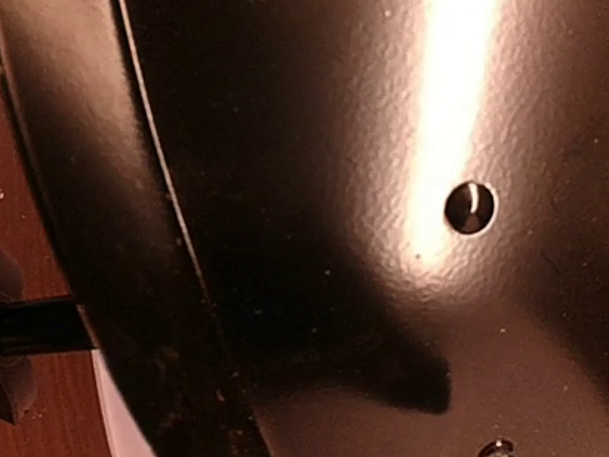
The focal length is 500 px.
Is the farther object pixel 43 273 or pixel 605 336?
pixel 43 273

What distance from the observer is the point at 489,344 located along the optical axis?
3.02 inches

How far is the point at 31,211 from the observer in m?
0.616

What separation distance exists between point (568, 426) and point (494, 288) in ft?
0.133

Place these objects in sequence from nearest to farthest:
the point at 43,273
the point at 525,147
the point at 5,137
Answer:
the point at 525,147, the point at 5,137, the point at 43,273

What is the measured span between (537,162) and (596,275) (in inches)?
1.01

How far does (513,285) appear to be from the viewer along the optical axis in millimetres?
75

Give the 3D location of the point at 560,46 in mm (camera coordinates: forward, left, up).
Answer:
(64, -37, 27)

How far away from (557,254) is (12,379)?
179 mm

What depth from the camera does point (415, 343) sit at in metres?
0.073

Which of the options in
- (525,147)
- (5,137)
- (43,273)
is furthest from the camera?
(43,273)

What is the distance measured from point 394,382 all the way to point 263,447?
0.074 feet

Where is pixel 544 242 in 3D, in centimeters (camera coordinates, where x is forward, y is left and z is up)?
(7.4, -3.8, -0.3)

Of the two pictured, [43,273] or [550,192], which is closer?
[550,192]

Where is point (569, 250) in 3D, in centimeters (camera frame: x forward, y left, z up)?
(7.5, -4.4, -0.4)

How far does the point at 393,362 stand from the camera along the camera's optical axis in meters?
0.073

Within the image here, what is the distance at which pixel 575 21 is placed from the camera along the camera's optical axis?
0.204 feet

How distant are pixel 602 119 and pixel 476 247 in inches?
1.16

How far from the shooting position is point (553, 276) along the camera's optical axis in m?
0.076

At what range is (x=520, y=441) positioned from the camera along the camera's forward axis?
8.5 cm

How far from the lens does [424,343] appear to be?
0.074 metres
